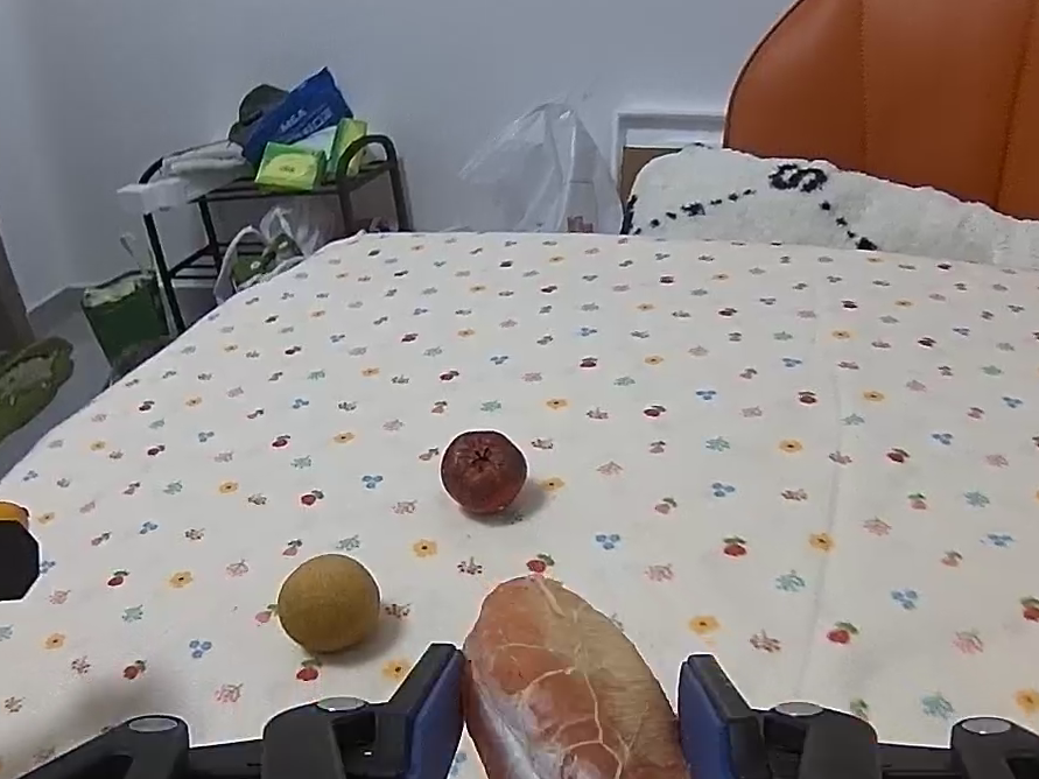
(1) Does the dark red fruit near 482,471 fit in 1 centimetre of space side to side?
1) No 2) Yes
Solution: 1
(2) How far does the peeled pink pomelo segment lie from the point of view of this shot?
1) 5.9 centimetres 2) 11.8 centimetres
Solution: 2
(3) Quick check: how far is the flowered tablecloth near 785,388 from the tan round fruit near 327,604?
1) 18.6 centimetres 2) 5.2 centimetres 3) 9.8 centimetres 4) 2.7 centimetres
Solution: 1
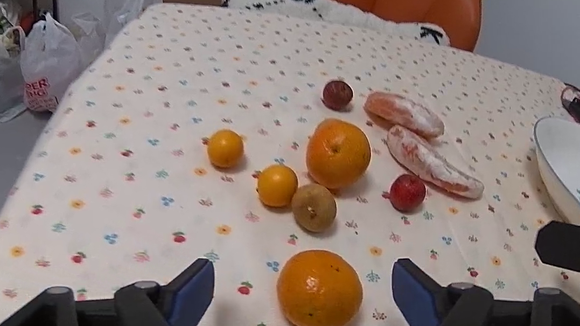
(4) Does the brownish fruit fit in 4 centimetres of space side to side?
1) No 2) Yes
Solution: 2
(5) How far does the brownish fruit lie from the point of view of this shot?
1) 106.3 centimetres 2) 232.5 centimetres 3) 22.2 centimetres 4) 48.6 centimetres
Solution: 3
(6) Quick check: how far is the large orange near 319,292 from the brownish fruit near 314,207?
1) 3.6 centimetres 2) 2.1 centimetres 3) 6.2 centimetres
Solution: 3
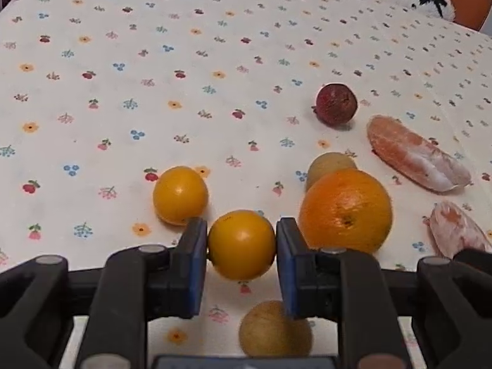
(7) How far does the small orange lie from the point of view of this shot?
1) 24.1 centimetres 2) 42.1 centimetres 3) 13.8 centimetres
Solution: 3
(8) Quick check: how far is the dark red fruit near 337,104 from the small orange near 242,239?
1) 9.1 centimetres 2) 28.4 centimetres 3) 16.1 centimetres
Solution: 3
